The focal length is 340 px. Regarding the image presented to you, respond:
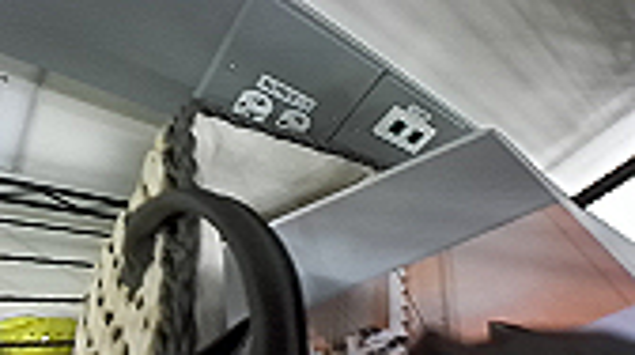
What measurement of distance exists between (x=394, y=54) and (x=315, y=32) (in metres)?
0.115

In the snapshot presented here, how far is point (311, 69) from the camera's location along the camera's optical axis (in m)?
0.282

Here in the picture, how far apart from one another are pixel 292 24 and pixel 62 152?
25.2cm

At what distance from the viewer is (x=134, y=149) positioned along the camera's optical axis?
13.40 inches

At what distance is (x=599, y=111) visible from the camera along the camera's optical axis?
0.477 metres

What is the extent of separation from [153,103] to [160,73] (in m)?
0.027

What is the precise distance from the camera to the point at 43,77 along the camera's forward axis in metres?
0.270

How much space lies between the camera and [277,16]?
0.815ft

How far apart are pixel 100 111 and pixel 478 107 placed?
1.359 ft

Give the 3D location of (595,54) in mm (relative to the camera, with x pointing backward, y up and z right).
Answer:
(-403, 159, 338)

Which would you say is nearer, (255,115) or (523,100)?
(255,115)

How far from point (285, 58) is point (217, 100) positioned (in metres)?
0.066

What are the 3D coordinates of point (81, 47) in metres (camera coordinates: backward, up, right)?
(-0.231, 0.096, -0.159)

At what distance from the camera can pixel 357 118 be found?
1.075 feet

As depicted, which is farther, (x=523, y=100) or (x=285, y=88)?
(x=523, y=100)

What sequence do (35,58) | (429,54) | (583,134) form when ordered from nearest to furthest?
(35,58) < (429,54) < (583,134)

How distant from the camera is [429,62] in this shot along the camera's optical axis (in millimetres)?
360

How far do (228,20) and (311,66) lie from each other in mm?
73

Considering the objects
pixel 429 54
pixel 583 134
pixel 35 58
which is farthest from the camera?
pixel 583 134

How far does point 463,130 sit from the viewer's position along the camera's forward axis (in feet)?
1.215

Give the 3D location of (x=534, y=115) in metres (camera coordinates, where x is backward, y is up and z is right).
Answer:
(-0.453, 0.097, 0.298)

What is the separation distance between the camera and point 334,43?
273mm

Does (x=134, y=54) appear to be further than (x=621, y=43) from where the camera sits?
No
